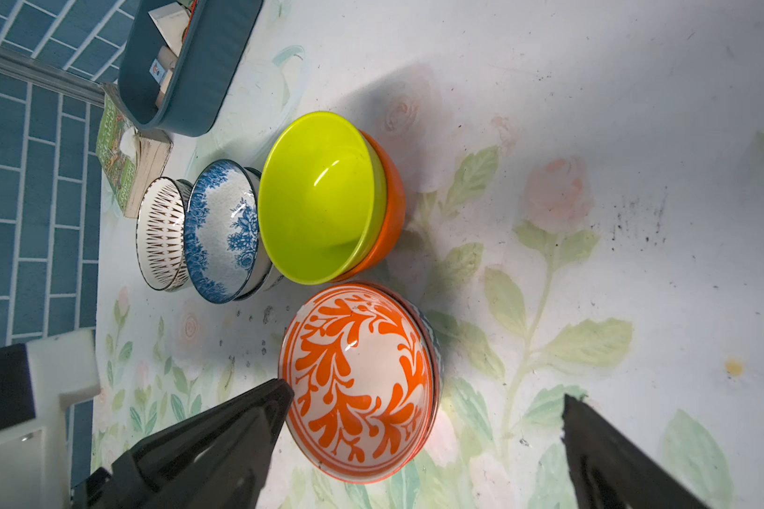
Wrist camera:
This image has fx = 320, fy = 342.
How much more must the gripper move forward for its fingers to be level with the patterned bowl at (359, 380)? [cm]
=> I'd say 10.6 centimetres.
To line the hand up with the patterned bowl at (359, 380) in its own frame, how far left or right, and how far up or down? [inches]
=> Move 1.5 inches to the left and 4.3 inches down.
